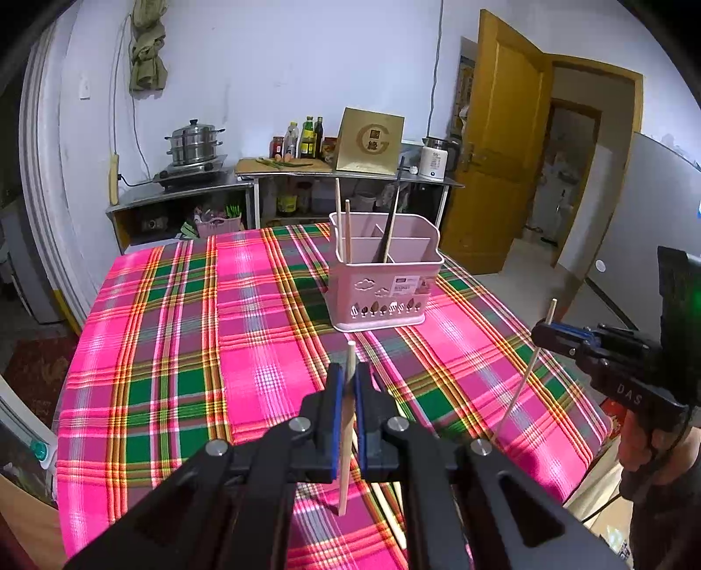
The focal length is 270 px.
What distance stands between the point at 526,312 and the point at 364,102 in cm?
181.7

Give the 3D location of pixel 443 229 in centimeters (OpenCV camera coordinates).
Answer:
(61.4, -45.6, 160.2)

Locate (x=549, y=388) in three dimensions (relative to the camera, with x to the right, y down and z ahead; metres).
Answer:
(0.315, 0.136, 0.315)

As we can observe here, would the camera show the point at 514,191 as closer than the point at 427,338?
No

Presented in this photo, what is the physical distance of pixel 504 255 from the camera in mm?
2004

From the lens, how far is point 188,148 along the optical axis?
941 millimetres

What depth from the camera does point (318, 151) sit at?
1.40 meters

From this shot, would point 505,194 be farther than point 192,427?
Yes

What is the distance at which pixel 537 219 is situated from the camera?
2977 mm

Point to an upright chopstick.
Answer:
[346,439]

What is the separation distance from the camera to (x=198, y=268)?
0.46m

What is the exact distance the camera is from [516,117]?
1196mm

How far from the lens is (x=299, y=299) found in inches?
16.80

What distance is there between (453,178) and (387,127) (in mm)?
504

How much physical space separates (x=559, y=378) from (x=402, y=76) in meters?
1.78

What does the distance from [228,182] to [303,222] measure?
602mm

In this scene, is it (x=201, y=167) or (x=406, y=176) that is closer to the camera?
(x=201, y=167)

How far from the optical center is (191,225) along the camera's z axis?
1.13m
